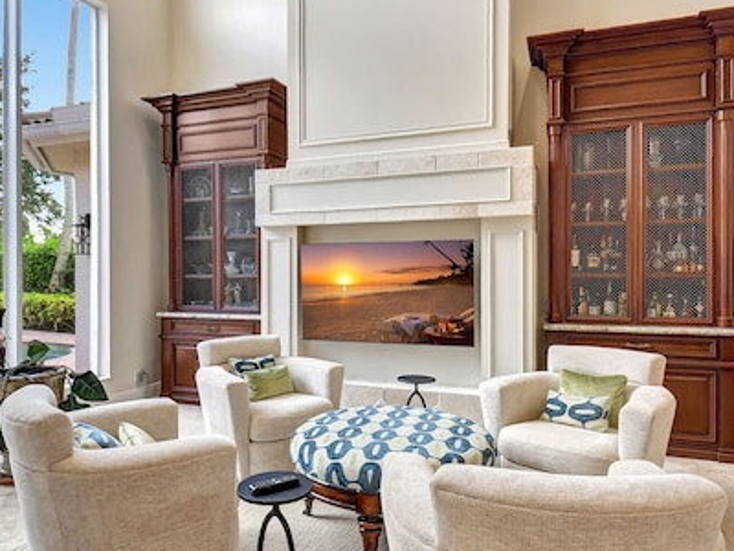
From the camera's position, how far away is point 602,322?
4.50 meters

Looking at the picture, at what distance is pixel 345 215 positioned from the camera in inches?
198

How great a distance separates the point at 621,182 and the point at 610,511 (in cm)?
382

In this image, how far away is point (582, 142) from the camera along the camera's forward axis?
465cm

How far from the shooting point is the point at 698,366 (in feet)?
13.9

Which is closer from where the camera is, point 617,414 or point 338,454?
point 338,454

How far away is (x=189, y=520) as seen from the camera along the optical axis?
6.82ft

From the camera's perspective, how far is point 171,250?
5.83 metres

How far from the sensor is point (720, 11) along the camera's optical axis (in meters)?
4.16

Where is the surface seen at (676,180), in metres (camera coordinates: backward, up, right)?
(-4.46, 0.67, 2.22)

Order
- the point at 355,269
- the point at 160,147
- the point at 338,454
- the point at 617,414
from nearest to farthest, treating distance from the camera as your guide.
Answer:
1. the point at 338,454
2. the point at 617,414
3. the point at 355,269
4. the point at 160,147

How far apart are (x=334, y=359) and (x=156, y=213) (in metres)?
2.46

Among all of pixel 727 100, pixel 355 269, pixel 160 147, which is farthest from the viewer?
pixel 160 147

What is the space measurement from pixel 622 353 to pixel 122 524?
2.92 m

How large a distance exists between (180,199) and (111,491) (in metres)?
4.28

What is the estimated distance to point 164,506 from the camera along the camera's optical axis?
2009mm

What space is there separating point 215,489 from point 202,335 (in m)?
3.64

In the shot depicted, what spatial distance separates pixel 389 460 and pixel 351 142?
370 centimetres

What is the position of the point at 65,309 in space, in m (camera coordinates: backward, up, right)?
(-5.24, -0.31, -2.75)

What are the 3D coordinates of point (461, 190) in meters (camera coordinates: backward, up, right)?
(-4.70, 0.65, 0.72)

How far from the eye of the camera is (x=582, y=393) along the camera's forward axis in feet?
11.1

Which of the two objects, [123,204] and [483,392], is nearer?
[483,392]

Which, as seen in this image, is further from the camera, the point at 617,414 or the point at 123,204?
the point at 123,204
